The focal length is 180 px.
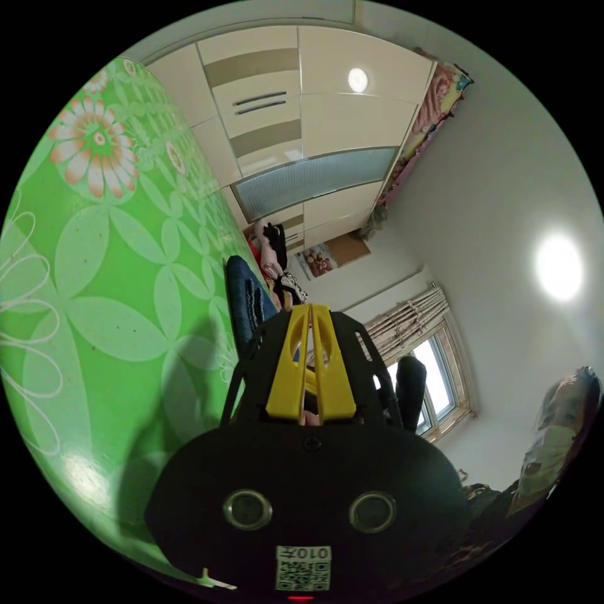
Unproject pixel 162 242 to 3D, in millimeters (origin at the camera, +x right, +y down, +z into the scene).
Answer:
(-208, -96, 197)

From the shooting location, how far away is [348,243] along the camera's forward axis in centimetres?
342.3

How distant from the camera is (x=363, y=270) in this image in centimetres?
332.2

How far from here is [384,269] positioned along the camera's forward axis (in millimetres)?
3294

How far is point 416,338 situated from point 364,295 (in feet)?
4.170

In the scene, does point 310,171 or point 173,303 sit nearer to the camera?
point 173,303

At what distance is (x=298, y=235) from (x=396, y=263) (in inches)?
81.82

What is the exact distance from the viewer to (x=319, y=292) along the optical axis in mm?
3289

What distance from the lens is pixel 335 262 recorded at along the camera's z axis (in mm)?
3374

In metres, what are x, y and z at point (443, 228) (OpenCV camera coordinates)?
(2.307, -1.343, 2.223)

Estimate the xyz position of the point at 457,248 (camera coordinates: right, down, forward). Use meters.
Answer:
(2.493, -0.980, 2.150)

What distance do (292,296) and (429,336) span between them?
2693 mm

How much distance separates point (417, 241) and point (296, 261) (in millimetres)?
2498

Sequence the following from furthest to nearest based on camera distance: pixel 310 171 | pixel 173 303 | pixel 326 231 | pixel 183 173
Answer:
pixel 326 231 > pixel 310 171 > pixel 183 173 > pixel 173 303

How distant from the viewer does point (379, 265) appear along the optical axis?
3316 mm

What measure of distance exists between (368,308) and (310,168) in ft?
7.939

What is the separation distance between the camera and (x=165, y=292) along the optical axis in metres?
0.180

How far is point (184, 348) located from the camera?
0.584 ft

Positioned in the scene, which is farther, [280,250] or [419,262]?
[419,262]

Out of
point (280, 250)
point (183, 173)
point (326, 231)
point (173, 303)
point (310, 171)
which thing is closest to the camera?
point (173, 303)

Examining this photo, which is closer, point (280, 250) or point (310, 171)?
point (310, 171)

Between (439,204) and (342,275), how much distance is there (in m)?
2.180

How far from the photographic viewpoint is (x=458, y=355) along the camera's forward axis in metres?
2.808
